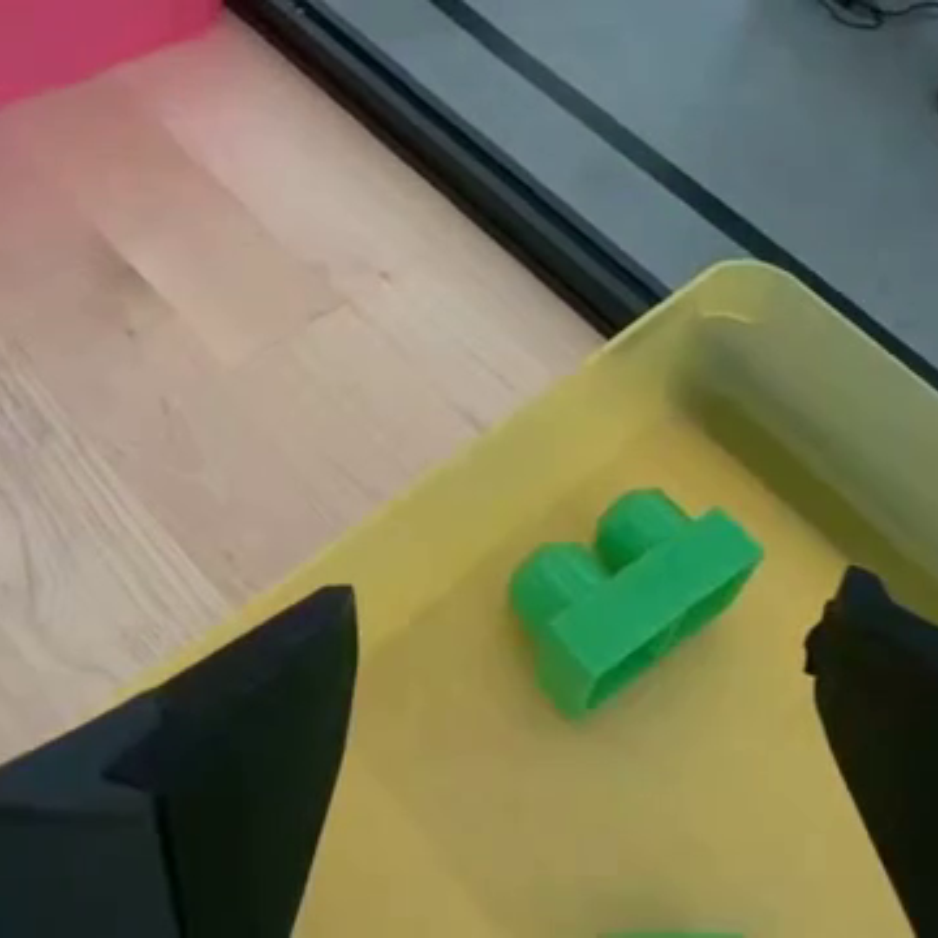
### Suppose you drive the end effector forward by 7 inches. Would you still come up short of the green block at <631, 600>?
No

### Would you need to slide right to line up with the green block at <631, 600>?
Yes

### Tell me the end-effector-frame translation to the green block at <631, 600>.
0.8 inches right, 1.7 inches down and 3.3 inches forward

